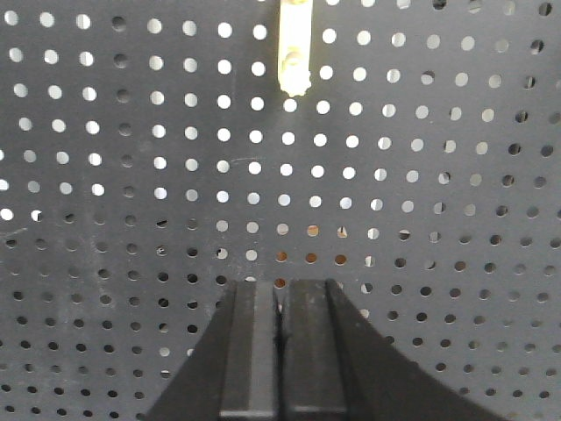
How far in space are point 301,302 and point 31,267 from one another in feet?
0.636

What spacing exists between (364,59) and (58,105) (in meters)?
0.147

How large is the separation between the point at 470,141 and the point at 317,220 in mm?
84

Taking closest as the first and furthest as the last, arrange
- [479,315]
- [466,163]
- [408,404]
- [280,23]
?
[408,404]
[280,23]
[466,163]
[479,315]

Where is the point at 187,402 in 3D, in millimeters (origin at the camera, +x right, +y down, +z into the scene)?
(-14, 32, 68)

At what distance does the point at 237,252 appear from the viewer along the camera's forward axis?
233mm

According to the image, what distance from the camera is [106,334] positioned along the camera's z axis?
0.817 ft

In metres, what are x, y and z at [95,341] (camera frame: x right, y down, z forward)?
(-0.105, 0.082, 0.250)

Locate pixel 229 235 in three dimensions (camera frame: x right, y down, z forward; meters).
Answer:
(-0.027, 0.020, 0.230)

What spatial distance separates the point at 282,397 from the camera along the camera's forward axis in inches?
2.90

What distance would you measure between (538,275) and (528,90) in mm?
98

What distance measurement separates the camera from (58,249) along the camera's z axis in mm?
233

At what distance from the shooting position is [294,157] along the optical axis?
217 mm

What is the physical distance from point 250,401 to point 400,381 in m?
0.024

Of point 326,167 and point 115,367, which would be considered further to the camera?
point 115,367

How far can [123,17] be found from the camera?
0.199m

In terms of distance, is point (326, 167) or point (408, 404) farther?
point (326, 167)

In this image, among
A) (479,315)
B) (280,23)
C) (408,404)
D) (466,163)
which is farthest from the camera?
(479,315)

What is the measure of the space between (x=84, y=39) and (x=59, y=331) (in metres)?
0.160

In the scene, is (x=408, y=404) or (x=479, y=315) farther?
(x=479, y=315)

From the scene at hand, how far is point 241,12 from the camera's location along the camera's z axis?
0.652ft

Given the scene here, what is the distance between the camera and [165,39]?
0.202m

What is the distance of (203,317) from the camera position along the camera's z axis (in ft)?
0.803
